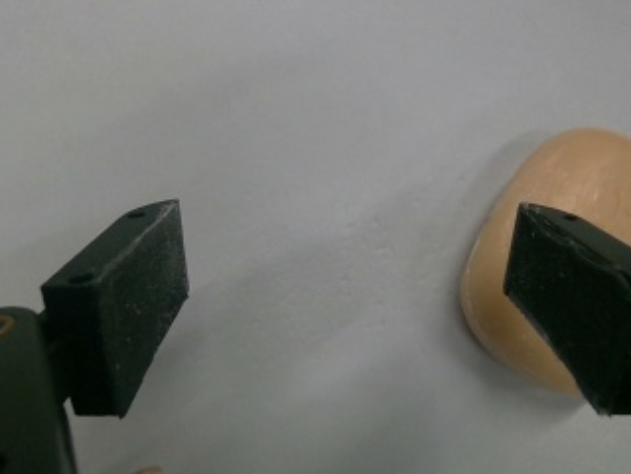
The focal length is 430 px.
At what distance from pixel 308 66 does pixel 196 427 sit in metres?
0.13

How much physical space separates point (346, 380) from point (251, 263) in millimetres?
44

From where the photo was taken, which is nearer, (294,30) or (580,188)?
(580,188)

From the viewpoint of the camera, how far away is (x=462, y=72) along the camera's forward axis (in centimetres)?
17.2

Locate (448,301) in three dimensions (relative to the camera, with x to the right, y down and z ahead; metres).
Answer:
(0.042, 0.020, 0.136)

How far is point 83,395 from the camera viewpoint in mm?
73

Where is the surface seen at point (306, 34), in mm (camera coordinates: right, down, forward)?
(-3, -79, 167)

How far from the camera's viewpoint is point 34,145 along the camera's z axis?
135mm

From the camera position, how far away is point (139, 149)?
0.458ft

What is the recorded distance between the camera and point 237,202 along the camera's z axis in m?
0.14

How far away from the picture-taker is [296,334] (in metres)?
0.12

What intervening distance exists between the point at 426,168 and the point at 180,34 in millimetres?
103

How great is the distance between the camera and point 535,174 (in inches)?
5.15

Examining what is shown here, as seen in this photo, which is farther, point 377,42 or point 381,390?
point 377,42

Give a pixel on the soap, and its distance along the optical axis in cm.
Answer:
(592, 198), 12.4 cm

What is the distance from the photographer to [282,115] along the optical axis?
0.498 feet

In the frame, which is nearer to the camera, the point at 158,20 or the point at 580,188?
the point at 580,188

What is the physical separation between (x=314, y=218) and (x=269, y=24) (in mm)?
83
